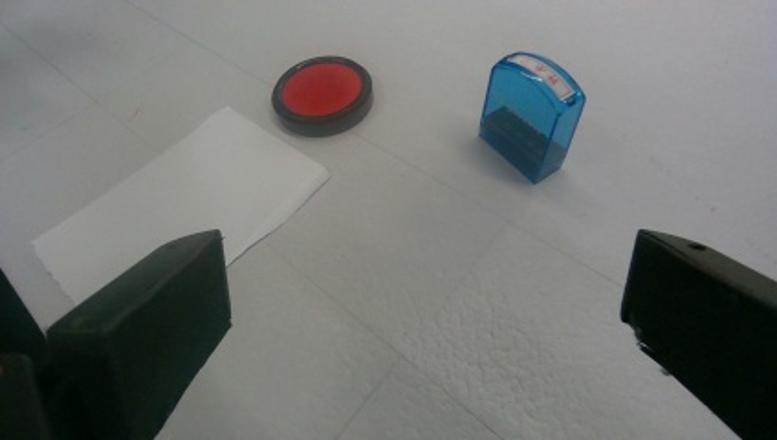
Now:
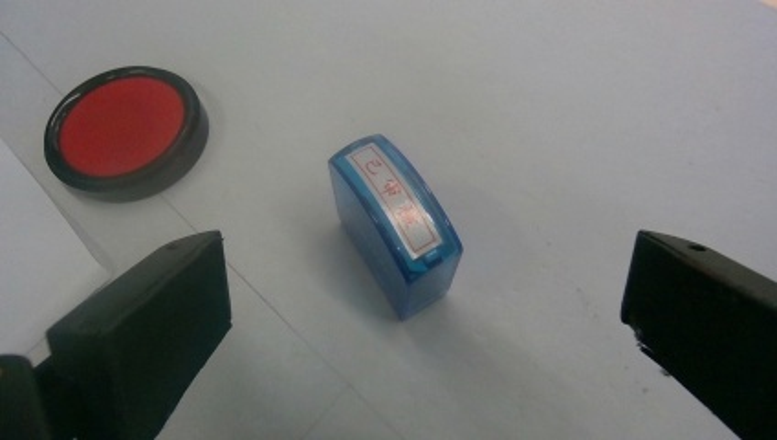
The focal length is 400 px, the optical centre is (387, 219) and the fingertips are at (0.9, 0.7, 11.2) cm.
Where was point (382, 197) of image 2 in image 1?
[536, 72]
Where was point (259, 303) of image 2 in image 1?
[434, 182]
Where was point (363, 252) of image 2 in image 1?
[499, 145]
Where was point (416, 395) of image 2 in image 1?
[555, 223]
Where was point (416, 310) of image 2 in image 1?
[543, 176]
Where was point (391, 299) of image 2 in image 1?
[525, 172]
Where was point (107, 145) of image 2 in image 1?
[316, 101]
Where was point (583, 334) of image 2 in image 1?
[662, 182]
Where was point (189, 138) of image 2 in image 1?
[367, 96]
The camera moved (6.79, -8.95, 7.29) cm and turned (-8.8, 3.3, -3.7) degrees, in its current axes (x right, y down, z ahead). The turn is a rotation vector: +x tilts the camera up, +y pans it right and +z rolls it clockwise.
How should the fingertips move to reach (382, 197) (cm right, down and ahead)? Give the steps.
Same point in image 1: (536, 72)
Lens distortion: small
Without the rotation = (536, 72) rotated by (8.8, -3.3, 3.7) degrees = (531, 12)
Shift in y = 12 - 197 = -185 px
Pixels from centre = 12 - 219 = -207 px
Depth = (focal length * move down - pixels from centre * move ahead) / shift = (400 * (-8.95) - (-207) * 7.29) / (-185) = (-3580 - (-1509.03)) / (-185) = -2070.97 / (-185) = 11.2 cm
Right of the camera = (x - centre x) * depth / focal length = (382 - 387) * 11.2 / 400 = -0.1 cm
Down from the camera = (y - centre y) * depth / focal length = (197 - 219) * 11.2 / 400 = -0.6 cm
From the fingertips = (right, down, depth) - fingertips = (-0.1, -0.6, 11.2) - (0.9, 0.7, 11.2) = (-1.0, -1.3, 0.0) cm
Between the fingers? maybe
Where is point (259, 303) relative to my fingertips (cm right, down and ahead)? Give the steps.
Same point in image 1: (434, 182)
Lens distortion: small
Without the rotation = (434, 182) rotated by (8.8, -3.3, 3.7) degrees = (416, 122)
Shift in y = 122 - 303 = -181 px
Pixels from centre = 122 - 219 = -97 px
Depth = (focal length * move down - pixels from centre * move ahead) / shift = (400 * (-8.95) - (-97) * 7.29) / (-181) = (-3580 - (-707.13)) / (-181) = -2872.87 / (-181) = 15.9 cm
Right of the camera = (x - centre x) * depth / focal length = (259 - 387) * 15.9 / 400 = -5.1 cm
Down from the camera = (y - centre y) * depth / focal length = (303 - 219) * 15.9 / 400 = 3.3 cm
From the fingertips = (right, down, depth) - fingertips = (-5.1, 3.3, 15.9) - (0.9, 0.7, 11.2) = (-6.0, 2.6, 4.7) cm
Between the fingers? no
